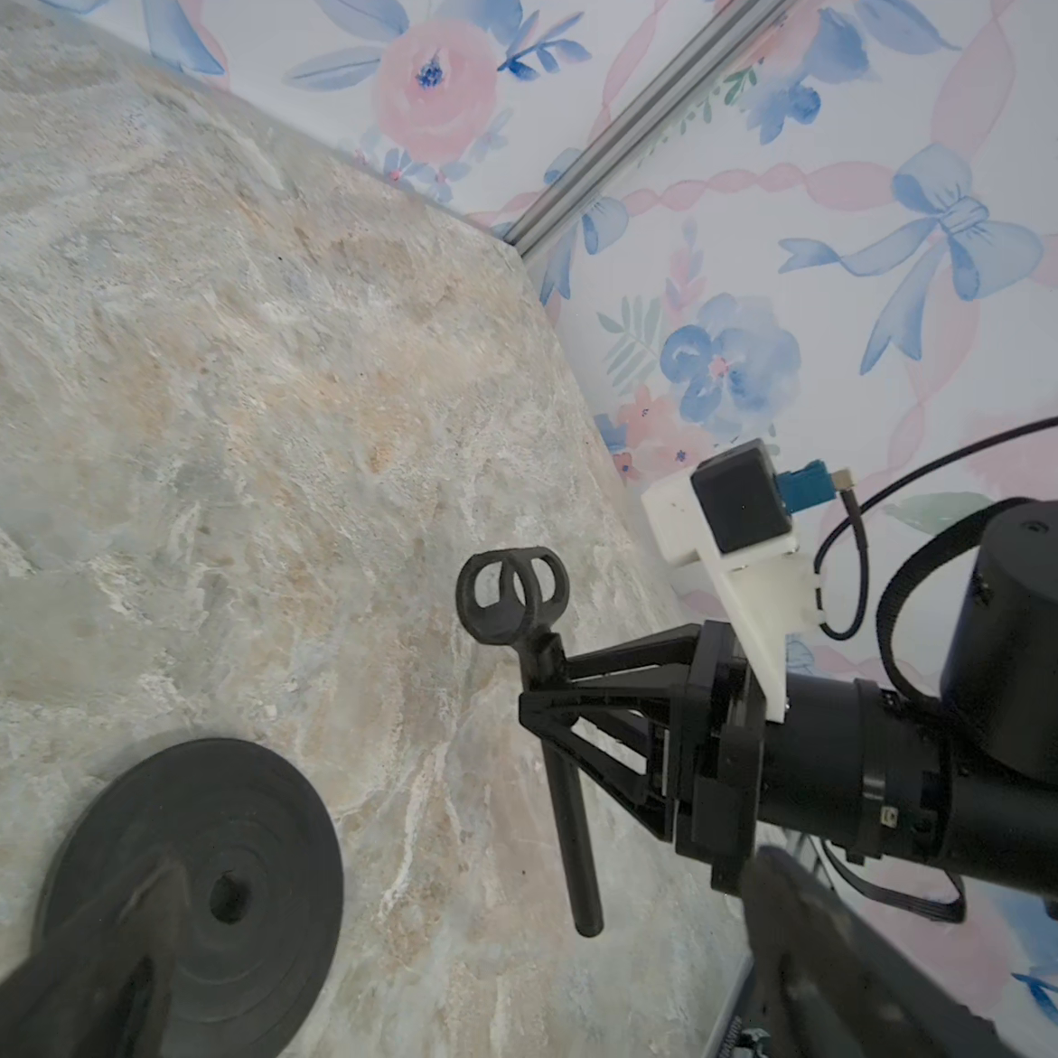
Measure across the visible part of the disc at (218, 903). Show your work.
Physical size ≈ 11.4 cm
Endpoints: (98, 796), (318, 992)
Size in the image = √((318 − 98)² + (992 − 796)²) = 295 px
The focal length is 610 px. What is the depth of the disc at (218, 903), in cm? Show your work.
Depth = focal length × physical size / size in the image = 610 × 11.4 / 295 = 23.6 cm
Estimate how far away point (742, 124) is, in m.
0.639
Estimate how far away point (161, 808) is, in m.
0.219
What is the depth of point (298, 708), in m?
0.292
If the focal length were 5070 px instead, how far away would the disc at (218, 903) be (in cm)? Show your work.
Depth = focal length × physical size / size in the image = 5070 × 11.4 / 295 = 195.9 cm
